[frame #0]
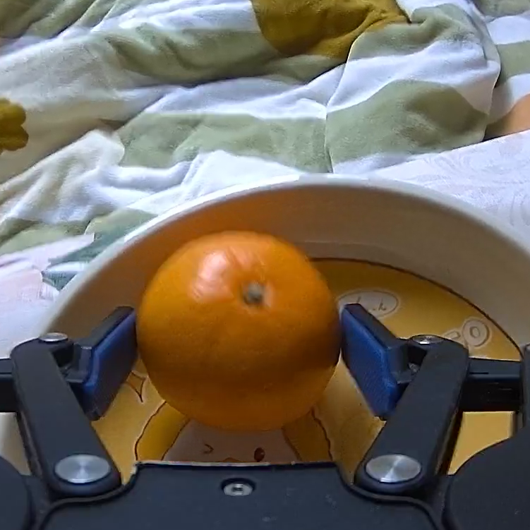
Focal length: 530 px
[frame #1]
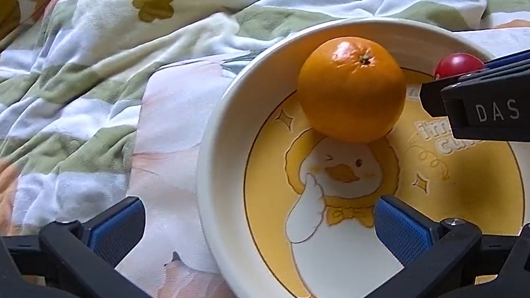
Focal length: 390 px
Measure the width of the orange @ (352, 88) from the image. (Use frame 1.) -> 58 millimeters.
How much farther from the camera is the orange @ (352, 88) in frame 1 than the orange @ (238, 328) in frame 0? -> 58 millimeters.
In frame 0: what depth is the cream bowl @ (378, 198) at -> 170 millimeters.
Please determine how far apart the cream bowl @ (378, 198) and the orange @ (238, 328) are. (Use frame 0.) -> 74 millimeters.
